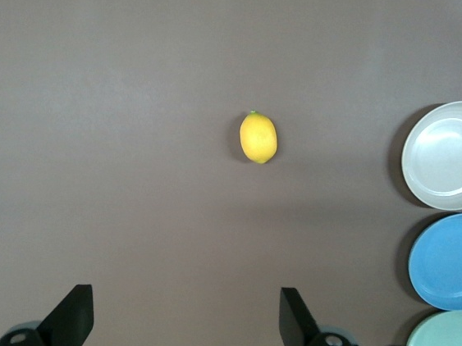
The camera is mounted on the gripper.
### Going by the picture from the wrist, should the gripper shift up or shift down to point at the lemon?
up

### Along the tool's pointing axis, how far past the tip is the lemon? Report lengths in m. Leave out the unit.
0.378

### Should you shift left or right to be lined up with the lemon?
right

